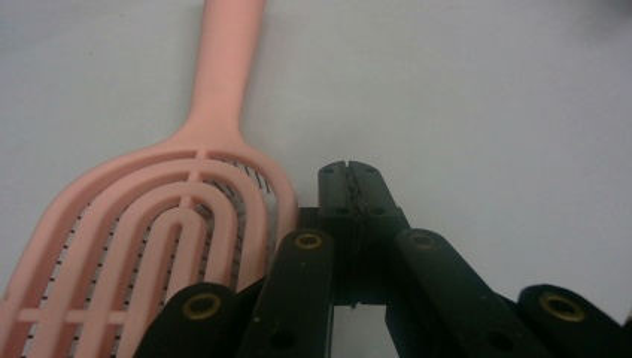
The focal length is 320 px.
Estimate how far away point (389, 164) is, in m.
0.15
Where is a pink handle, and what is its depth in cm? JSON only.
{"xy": [231, 21], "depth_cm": 14.9}
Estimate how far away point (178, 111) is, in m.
0.15
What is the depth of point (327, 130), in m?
0.15
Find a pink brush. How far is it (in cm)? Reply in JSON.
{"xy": [139, 234], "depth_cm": 9.4}
